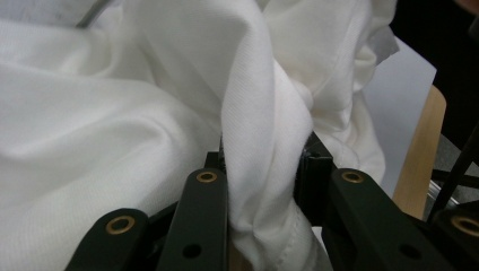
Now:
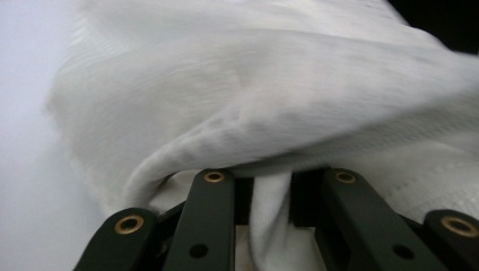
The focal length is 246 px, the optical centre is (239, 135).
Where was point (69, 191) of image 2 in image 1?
out of view
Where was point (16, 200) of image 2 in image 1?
out of view
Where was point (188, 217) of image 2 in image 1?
on the gripper
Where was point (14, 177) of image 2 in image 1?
out of view
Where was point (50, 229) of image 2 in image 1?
out of view
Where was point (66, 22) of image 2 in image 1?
out of view
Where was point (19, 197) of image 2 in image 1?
out of view
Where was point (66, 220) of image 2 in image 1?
out of view
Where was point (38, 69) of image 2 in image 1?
out of view
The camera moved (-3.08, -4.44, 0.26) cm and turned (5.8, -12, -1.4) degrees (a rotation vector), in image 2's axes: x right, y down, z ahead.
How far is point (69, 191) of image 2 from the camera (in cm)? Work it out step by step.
Same point in image 1: out of view, so can't triangulate
Estimated depth ≈ 16.0 cm
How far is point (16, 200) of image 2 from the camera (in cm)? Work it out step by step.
Same point in image 1: out of view, so can't triangulate
Estimated depth ≈ 15.4 cm
